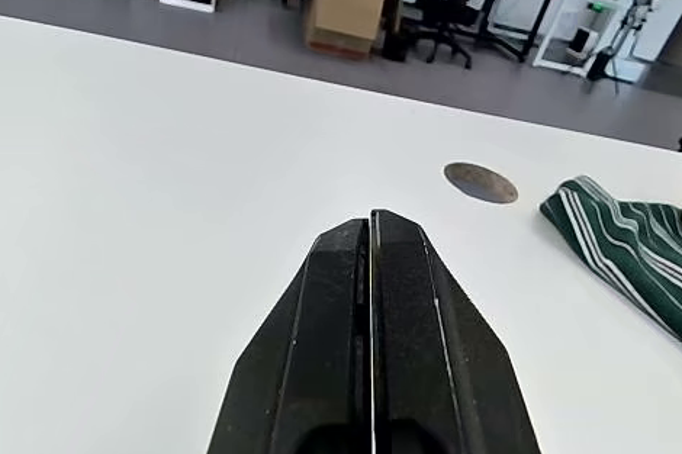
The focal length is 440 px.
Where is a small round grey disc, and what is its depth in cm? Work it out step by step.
Location: (481, 183)
Endpoints: (444, 171), (518, 195)
Size in pixels = √((518 − 444)² + (195 − 171)²) = 78 px
Real size ≈ 6.1 cm
Depth = focal length × real size ÷ size in pixels = 440 × 6.1 ÷ 78 = 34.4 cm
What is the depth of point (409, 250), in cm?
7.5
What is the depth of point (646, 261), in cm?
27.4
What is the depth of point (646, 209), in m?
0.328
